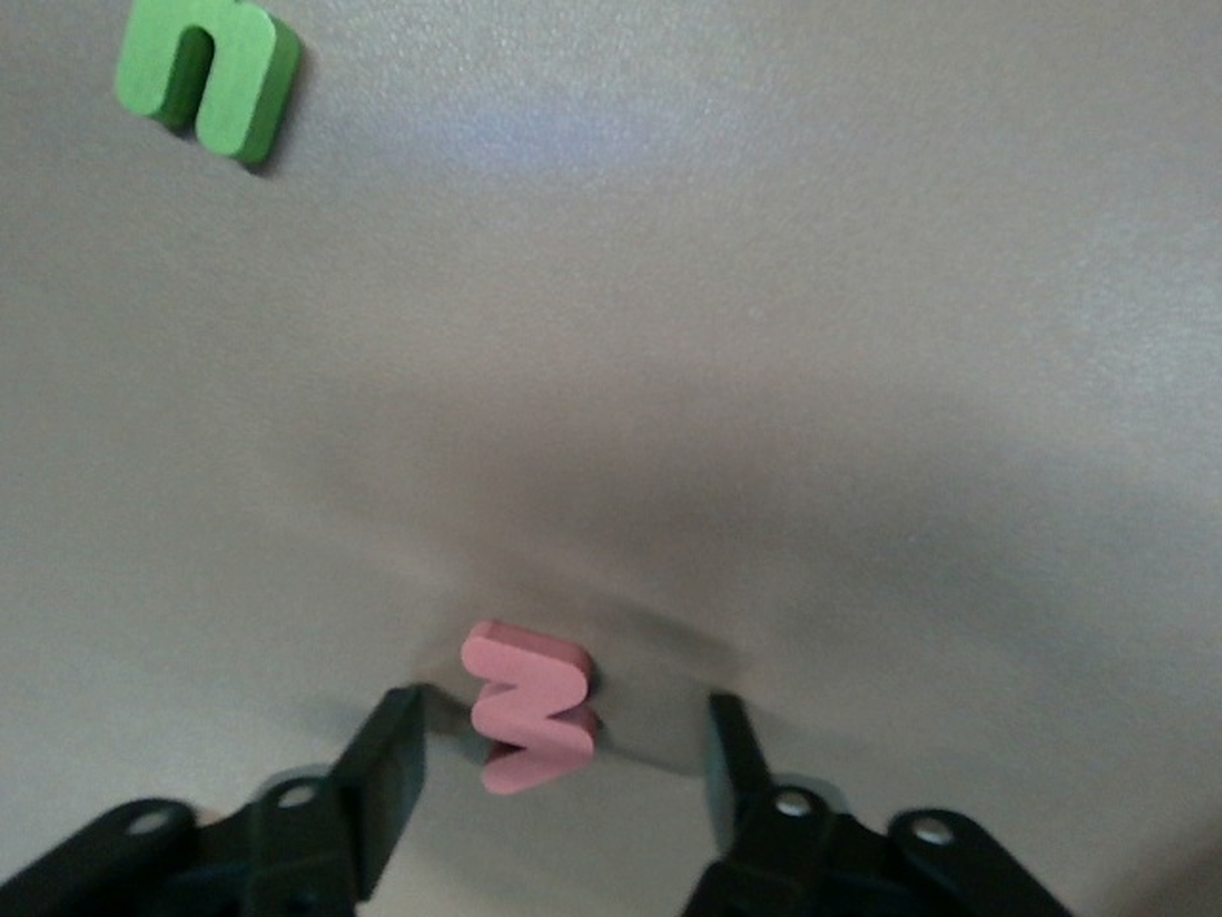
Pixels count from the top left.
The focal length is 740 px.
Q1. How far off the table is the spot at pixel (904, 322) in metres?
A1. 0.000

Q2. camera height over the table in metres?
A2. 0.135

